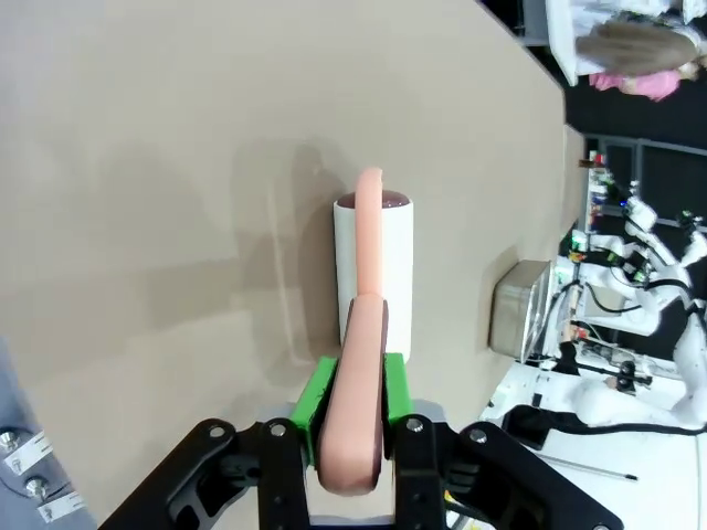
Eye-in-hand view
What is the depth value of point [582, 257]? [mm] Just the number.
2101
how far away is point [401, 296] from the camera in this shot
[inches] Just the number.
8.7
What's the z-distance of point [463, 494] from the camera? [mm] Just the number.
100
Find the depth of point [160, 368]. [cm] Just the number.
16.3
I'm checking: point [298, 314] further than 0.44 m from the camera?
No
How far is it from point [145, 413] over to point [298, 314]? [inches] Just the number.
4.1
